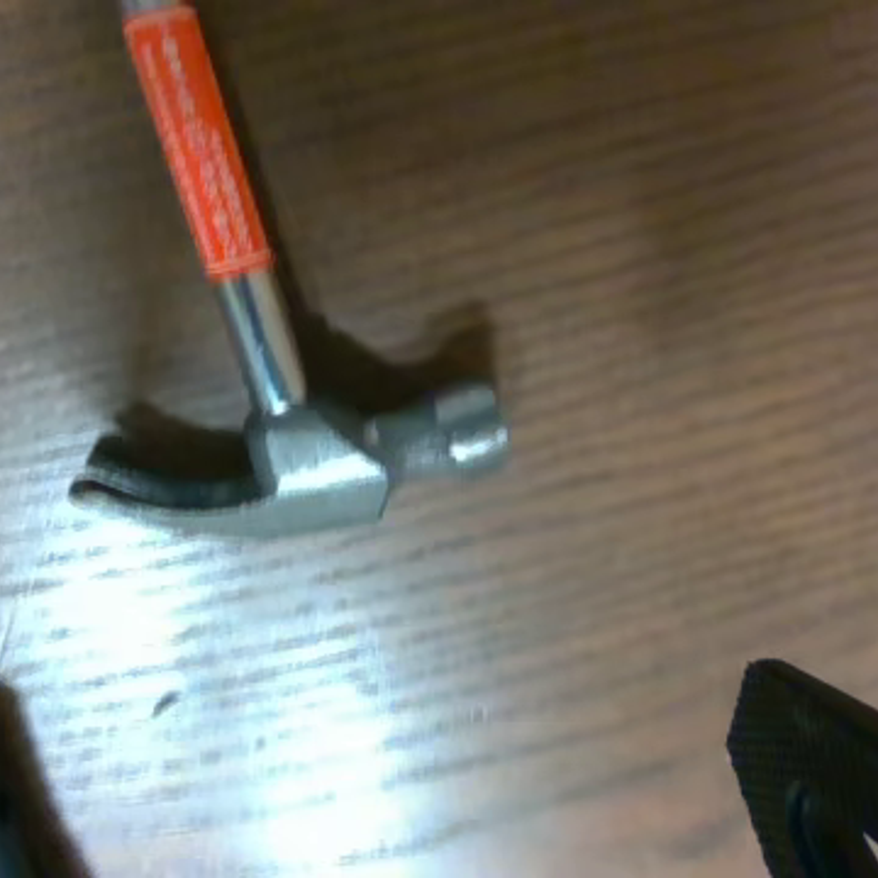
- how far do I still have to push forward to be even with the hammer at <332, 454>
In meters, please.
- 0.035 meters in the pointing direction.
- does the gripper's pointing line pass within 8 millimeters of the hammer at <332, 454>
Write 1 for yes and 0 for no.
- 0
